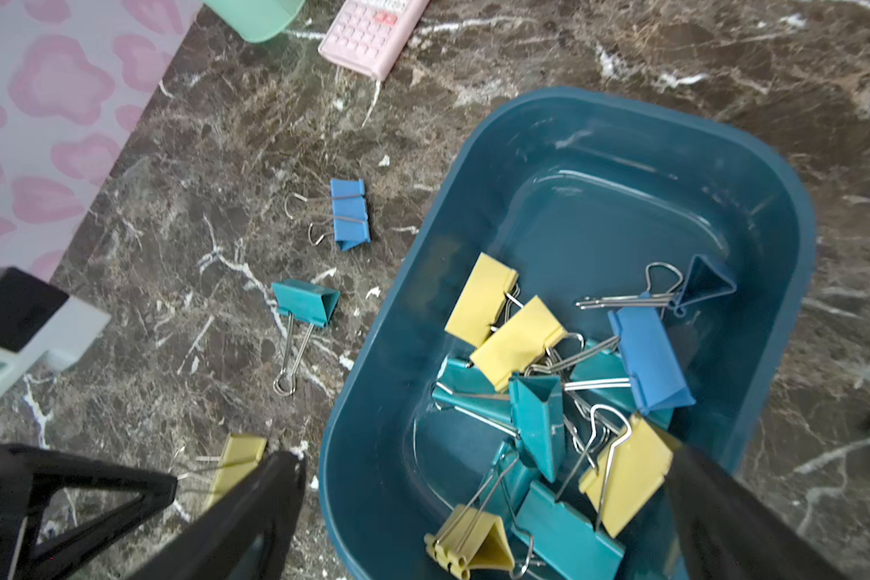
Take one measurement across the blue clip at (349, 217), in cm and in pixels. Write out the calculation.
Actual size ≈ 5.2 cm
Edge pixels: (346, 180), (353, 247)
Apparent size = √((353 − 346)² + (247 − 180)²) = 67 px
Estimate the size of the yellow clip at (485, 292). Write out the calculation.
Actual size ≈ 4.9 cm
Edge pixels: (462, 339), (500, 263)
Apparent size = √((500 − 462)² + (339 − 263)²) = 85 px
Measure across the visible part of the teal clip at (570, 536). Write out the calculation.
Actual size ≈ 2.8 cm
Edge pixels: (549, 565), (585, 518)
Apparent size = √((585 − 549)² + (565 − 518)²) = 59 px
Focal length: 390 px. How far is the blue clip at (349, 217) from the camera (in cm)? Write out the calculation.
Depth = focal length × actual size ÷ apparent size = 390 × 5.2 ÷ 67 = 30.3 cm
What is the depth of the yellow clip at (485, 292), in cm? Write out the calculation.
Depth = focal length × actual size ÷ apparent size = 390 × 4.9 ÷ 85 = 22.5 cm
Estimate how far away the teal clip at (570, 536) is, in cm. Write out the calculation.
Depth = focal length × actual size ÷ apparent size = 390 × 2.8 ÷ 59 = 18.5 cm
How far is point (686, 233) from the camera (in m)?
0.23
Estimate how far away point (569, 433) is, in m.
0.22
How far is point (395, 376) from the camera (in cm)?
22.7
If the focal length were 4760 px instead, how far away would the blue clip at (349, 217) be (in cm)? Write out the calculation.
Depth = focal length × actual size ÷ apparent size = 4760 × 5.2 ÷ 67 = 369.4 cm
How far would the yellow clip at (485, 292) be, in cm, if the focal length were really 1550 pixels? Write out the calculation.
Depth = focal length × actual size ÷ apparent size = 1550 × 4.9 ÷ 85 = 89.4 cm
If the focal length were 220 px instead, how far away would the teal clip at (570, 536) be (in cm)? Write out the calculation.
Depth = focal length × actual size ÷ apparent size = 220 × 2.8 ÷ 59 = 10.4 cm
